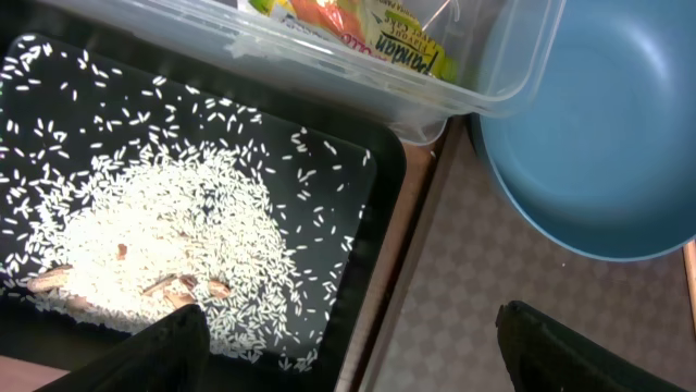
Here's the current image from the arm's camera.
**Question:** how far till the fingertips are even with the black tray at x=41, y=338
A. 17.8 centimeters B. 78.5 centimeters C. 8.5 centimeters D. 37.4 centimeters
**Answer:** C. 8.5 centimeters

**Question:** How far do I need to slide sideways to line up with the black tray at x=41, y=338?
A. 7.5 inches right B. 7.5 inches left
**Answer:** B. 7.5 inches left

